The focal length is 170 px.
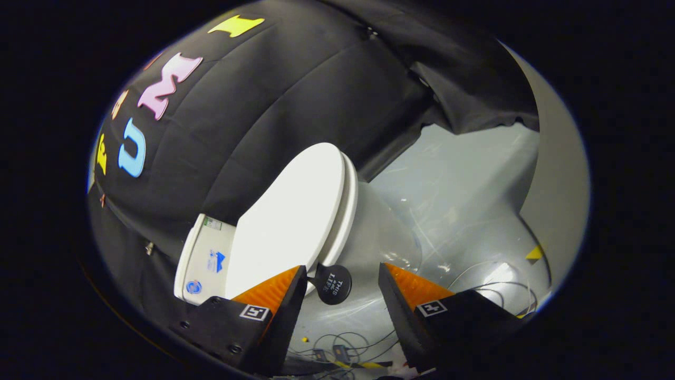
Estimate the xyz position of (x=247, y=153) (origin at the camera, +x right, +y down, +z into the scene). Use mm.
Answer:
(-418, -196, 644)

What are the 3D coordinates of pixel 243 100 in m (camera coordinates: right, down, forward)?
(-0.399, -0.424, 0.496)

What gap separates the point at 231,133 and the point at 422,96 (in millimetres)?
1020

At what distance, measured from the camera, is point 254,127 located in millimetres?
591

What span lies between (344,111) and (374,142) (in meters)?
0.27

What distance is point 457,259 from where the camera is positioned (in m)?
0.42

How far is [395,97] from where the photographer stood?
729 mm

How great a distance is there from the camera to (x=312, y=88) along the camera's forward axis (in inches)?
22.75

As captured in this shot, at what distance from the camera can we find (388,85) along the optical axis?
0.67 metres

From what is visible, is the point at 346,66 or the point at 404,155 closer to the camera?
the point at 346,66

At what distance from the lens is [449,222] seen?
21.69 inches

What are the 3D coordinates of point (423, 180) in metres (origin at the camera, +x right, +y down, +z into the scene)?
(0.408, -0.066, 0.783)

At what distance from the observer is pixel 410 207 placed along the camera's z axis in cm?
73.5

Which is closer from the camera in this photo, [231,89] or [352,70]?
[231,89]

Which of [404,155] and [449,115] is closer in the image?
[449,115]

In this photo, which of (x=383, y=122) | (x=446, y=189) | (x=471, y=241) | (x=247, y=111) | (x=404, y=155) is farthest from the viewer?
(x=404, y=155)

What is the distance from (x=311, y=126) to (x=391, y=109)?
1.441ft

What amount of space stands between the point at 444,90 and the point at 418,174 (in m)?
0.54

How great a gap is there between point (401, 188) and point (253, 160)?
0.74 meters

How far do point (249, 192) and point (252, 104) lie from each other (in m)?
0.48

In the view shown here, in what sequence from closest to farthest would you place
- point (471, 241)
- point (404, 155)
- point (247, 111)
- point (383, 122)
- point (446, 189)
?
point (471, 241)
point (247, 111)
point (446, 189)
point (383, 122)
point (404, 155)

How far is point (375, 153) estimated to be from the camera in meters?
0.92

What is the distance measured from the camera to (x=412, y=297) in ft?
0.26
